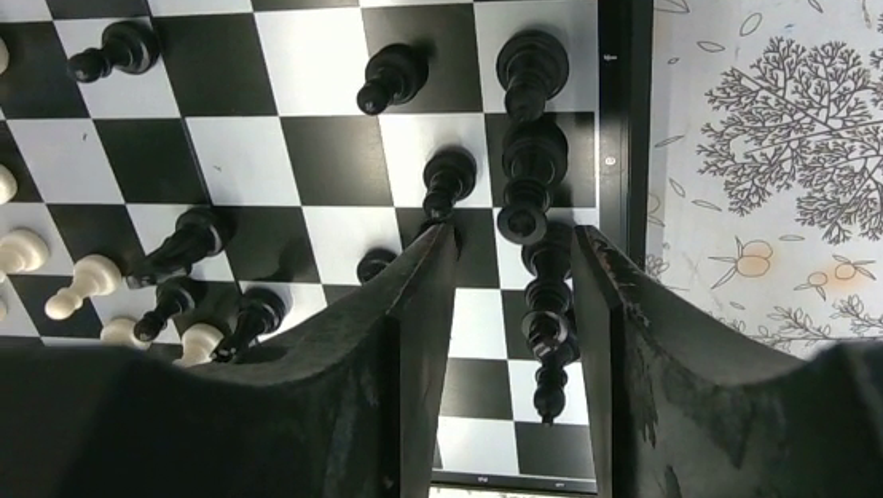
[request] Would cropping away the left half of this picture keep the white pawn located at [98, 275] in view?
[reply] no
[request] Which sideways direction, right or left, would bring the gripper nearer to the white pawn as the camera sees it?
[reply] left
